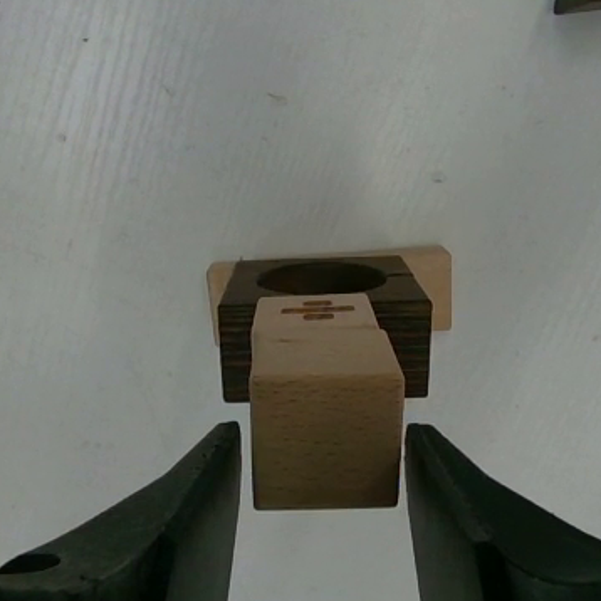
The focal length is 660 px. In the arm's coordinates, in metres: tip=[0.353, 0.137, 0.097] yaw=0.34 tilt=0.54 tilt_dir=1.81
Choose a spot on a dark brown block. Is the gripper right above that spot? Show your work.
Dark brown block: pixel (400, 304)
Where the gripper would land: (327, 420)
Gap right in the image ≈ 0.022 m
Gap up in the image ≈ 0.015 m
Image right, in the arm's axes = (cos(yaw), sin(yaw)) = (cos(0.34), sin(0.34)) = (0.943, 0.333)
Image up, in the arm's axes = (-sin(yaw), cos(yaw)) = (-0.333, 0.943)
Move = gap right · image right + gap up · image up = 0.022 · (0.943, 0.333) + 0.015 · (-0.333, 0.943) = (0.016, 0.021) m
Goal = tip + move = (0.353, 0.137) + (0.016, 0.021) = (0.369, 0.158) m
Distance to move = √(0.016² + 0.021²) = 0.026 m
Lined up (within 0.02 m)? 0.026 ≥ 0.02, so no
